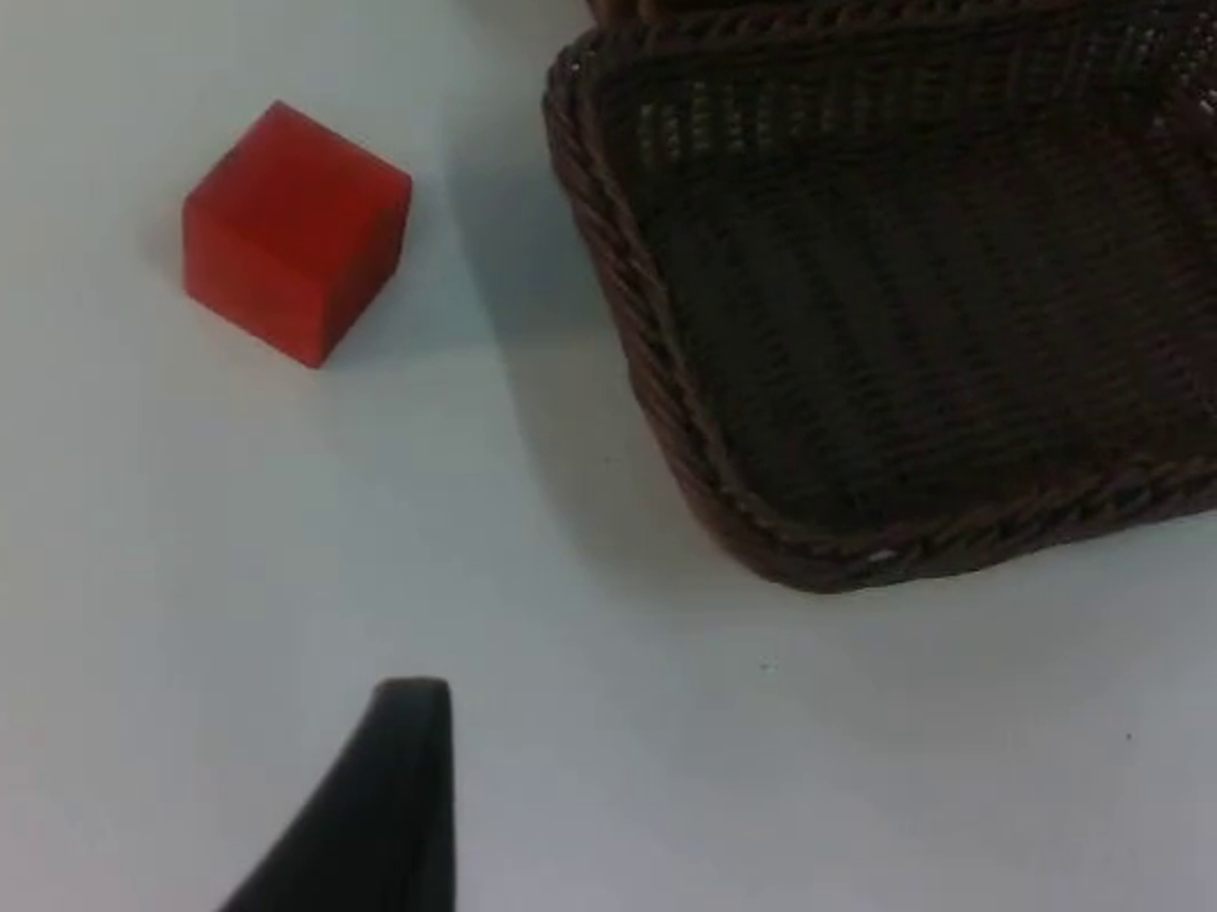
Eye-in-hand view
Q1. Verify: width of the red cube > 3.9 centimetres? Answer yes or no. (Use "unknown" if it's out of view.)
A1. yes

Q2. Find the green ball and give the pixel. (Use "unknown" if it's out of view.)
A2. unknown

